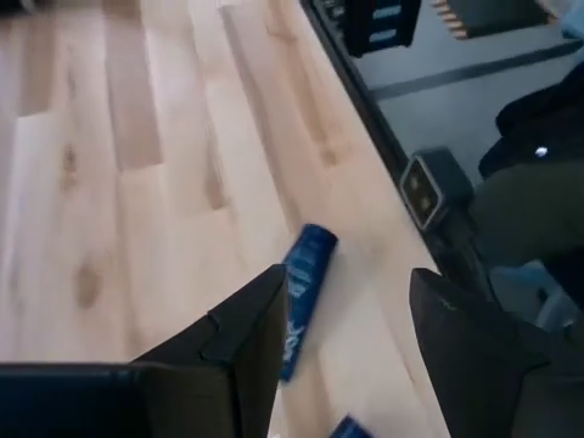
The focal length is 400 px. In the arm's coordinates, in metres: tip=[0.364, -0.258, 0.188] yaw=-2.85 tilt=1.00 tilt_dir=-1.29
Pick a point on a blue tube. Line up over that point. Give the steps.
Blue tube: at (303, 290)
Spot straight below the gripper: (325, 418)
Offset right in the image ≈ -0.015 m
Offset up in the image ≈ 0.073 m
Image right, in the arm's axes = (cos(yaw), sin(yaw)) = (cos(-2.85), sin(-2.85)) = (-0.958, -0.287)
Image up, in the arm's axes = (-sin(yaw), cos(yaw)) = (0.287, -0.958)
Move = offset right × image right + offset up × image up = -0.015 × (-0.958, -0.287) + 0.073 × (0.287, -0.958) = (0.035, -0.066) m
New position = tip + move = (0.364, -0.258) + (0.035, -0.066) = (0.399, -0.324) m
Distance to move = √(0.035² + (-0.066)²) = 0.075 m
Lined up before moving (within 0.02 m)? 0.075 ≥ 0.02, so no
